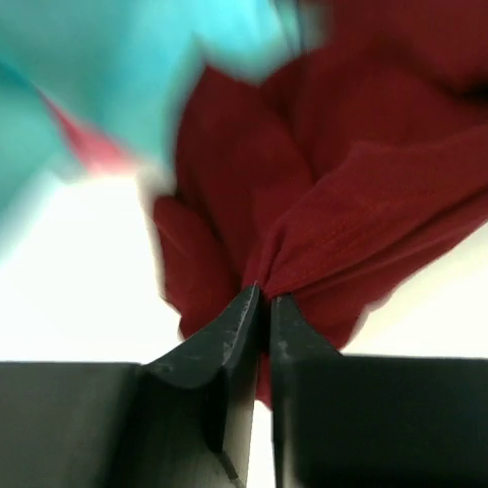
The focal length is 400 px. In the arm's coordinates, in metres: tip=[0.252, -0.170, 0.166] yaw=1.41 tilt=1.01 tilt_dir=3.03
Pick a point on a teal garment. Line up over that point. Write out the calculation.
Teal garment: pixel (118, 63)
Spot straight below the gripper: (264, 295)
Error right in the image: about -0.118 m
Error up in the image: about 0.163 m
Image right, in the arm's axes = (cos(yaw), sin(yaw)) = (cos(1.41), sin(1.41)) = (0.160, 0.987)
Image up, in the arm's axes = (-sin(yaw), cos(yaw)) = (-0.987, 0.160)
Move = error right * image right + error up * image up = -0.118 * (0.160, 0.987) + 0.163 * (-0.987, 0.160) = (-0.180, -0.090) m
New position = tip + move = (0.252, -0.170) + (-0.180, -0.090) = (0.072, -0.260) m
Length of the move = sqrt((-0.180)^2 + (-0.090)^2) = 0.201 m
Lined up already (within 0.02 m)? 0.201 >= 0.02, so no
